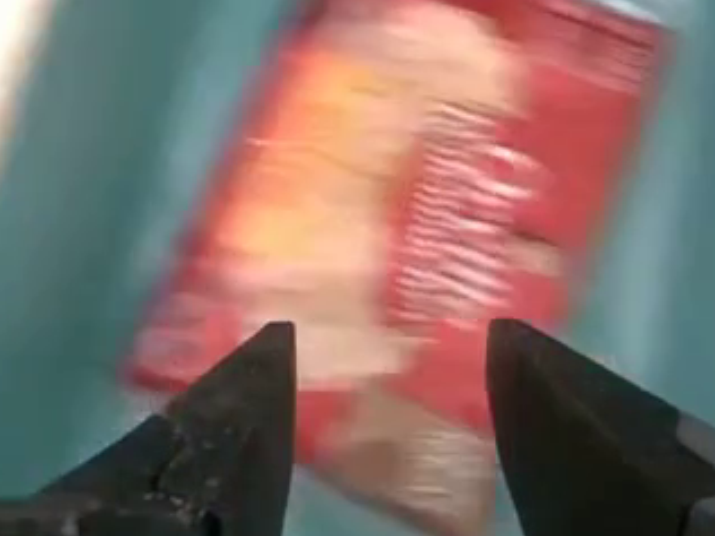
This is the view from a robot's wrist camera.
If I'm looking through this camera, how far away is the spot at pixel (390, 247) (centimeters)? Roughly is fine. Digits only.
21

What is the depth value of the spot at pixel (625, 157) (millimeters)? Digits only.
212

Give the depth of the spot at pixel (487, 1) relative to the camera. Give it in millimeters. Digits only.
217

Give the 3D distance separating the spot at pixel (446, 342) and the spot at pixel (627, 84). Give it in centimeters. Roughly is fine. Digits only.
9

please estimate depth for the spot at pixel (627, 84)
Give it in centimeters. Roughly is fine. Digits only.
21

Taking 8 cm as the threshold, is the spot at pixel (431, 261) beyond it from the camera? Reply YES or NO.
YES

